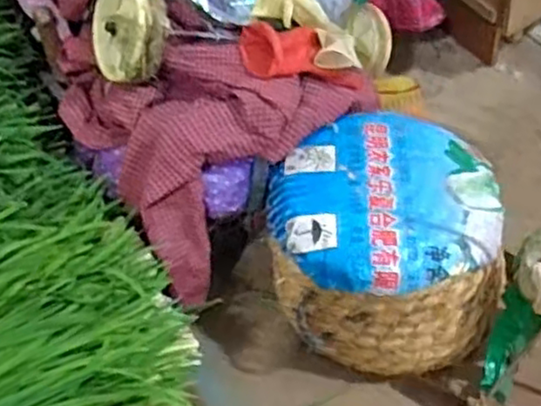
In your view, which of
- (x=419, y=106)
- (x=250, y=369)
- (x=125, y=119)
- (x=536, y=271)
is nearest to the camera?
(x=536, y=271)

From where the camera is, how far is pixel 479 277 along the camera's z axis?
0.83m

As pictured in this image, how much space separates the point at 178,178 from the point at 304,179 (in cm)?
16.2

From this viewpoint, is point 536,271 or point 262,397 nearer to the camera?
point 536,271

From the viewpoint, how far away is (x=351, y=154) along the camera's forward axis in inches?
35.14

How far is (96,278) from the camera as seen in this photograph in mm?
801

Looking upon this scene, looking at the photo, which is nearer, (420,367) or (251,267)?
(420,367)

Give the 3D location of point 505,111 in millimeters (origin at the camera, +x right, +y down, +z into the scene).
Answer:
(440, -170, 1278)

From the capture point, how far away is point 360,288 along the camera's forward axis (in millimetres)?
792

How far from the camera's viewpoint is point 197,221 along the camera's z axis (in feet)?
2.88

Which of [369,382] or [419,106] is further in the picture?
[419,106]

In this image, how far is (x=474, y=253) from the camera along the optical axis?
803 mm

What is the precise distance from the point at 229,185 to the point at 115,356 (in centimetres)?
26.4

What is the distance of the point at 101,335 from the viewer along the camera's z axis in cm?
72.8

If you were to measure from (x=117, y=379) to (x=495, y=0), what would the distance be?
3.062 ft

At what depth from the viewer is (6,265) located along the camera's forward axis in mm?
778

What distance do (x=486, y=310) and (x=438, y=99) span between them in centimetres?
54.4

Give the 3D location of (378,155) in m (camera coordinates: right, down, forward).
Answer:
(0.140, -0.062, 0.890)

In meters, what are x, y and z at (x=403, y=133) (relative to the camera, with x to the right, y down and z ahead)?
(0.180, -0.094, 0.925)

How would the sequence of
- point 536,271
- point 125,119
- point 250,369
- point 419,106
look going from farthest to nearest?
point 419,106
point 250,369
point 125,119
point 536,271

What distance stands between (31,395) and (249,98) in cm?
40.7

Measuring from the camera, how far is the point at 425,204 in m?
0.83

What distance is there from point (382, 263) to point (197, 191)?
0.24 metres
